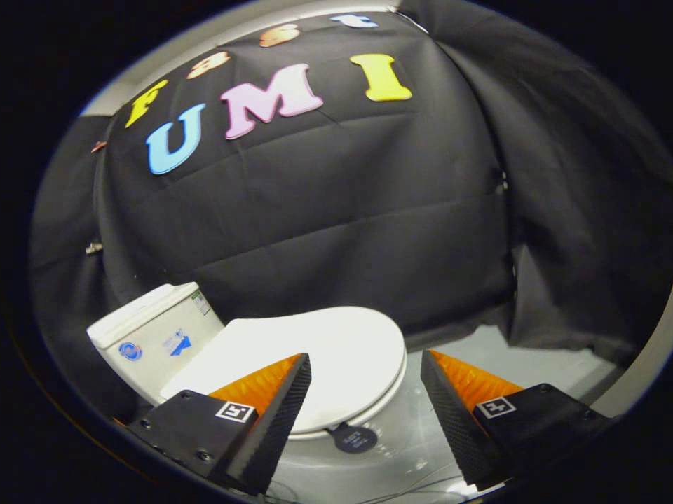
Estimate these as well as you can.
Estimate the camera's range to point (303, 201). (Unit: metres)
0.708 m.
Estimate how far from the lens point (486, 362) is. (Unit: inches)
25.1 in.
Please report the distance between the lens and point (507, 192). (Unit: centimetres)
64.9 cm.
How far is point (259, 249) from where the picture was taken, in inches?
29.2 in.
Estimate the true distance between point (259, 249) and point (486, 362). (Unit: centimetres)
96.0 cm.
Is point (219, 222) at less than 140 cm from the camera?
Yes.
